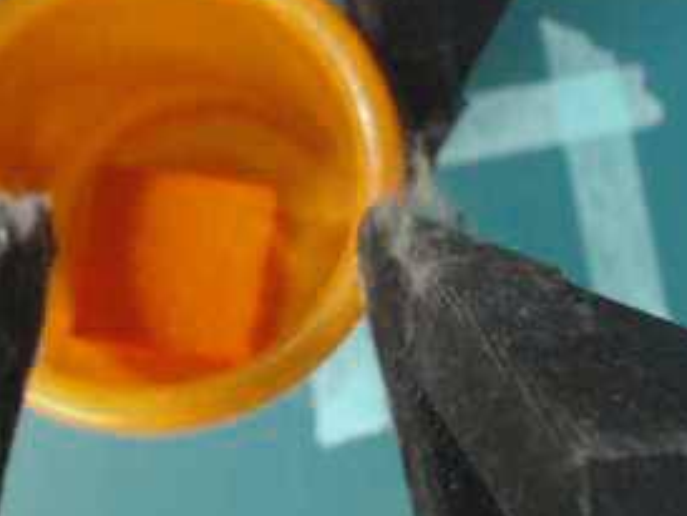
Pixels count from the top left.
Given the surface at <597, 348> and the surface at <597, 227>, return the one closer to the camera.
=> The surface at <597, 348>.
Based on this photo, what's the distance between the surface at <368, 169> and the surface at <351, 419>?
=> About 122 mm.
Which of the surface at <368, 169> or the surface at <89, 484> is the shorter distance from the camera?
=> The surface at <368, 169>.
Distance of the surface at <351, 419> from the lens?
=> About 304 mm.
